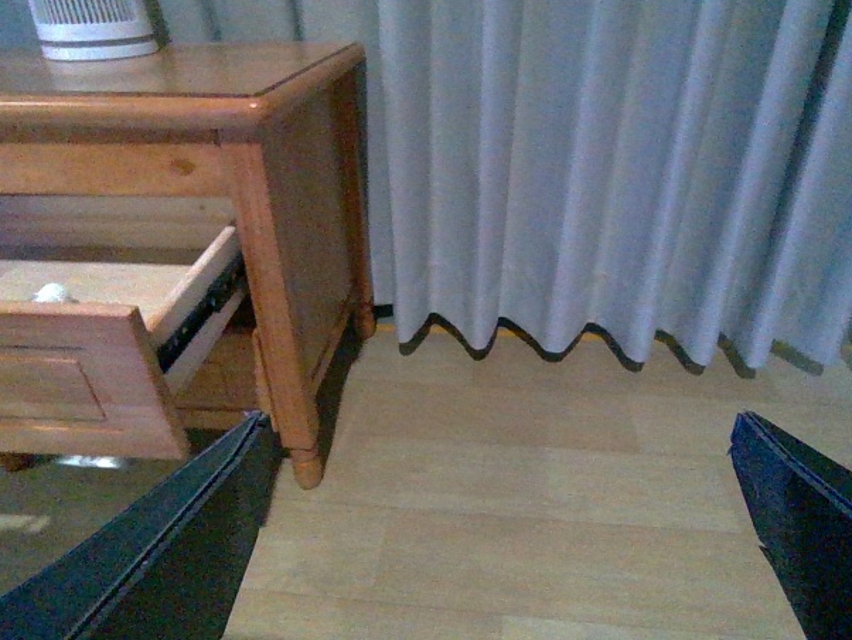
Camera-to-drawer at (95, 370) range (cm)?

39 centimeters

In this wrist-cam shot, is the drawer at (95, 370) right of the fingers? (Y/N)

N

